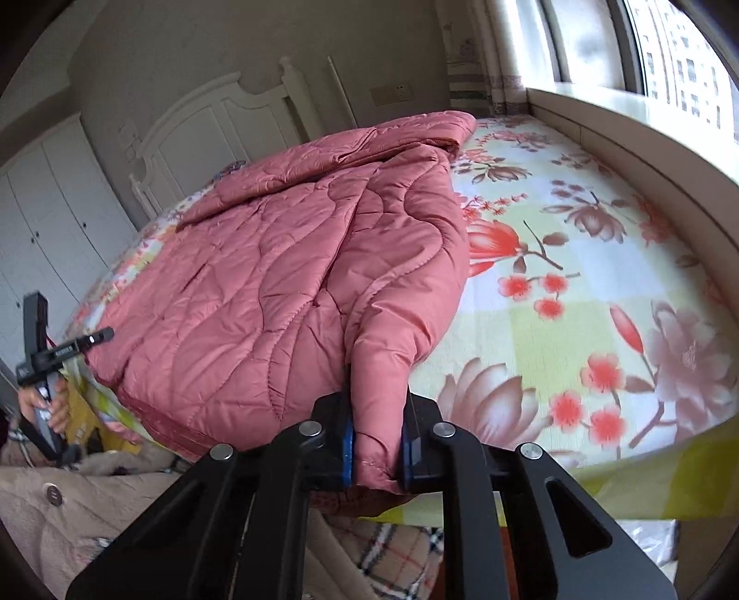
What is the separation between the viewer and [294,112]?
3.667ft

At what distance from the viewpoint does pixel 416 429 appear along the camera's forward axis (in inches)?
3.15

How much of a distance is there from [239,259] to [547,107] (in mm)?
554

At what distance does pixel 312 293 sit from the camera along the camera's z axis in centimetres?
17.9

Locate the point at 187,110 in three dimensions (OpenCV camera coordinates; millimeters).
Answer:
(-1064, -1123, 1080)

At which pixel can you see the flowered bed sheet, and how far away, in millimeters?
(578, 295), 136 millimeters

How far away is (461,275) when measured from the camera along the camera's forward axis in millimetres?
155

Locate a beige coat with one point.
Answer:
(93,503)

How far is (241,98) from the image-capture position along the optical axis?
105.9cm

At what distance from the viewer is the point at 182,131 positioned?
3.877 ft

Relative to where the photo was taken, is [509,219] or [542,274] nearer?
[542,274]

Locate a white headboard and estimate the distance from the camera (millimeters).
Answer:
(222, 120), 1150 millimeters

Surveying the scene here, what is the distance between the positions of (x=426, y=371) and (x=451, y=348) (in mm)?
19

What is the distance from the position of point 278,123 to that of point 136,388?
4.691ft

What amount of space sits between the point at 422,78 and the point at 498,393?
135.1 cm

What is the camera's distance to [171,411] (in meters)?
0.147

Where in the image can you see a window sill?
(647, 129)

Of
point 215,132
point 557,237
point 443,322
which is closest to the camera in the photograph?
point 443,322

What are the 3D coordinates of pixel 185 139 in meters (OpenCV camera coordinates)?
(-1.125, -1.000, 1.224)

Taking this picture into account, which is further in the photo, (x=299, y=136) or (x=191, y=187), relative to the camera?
(x=191, y=187)

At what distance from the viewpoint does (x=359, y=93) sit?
104.4 cm
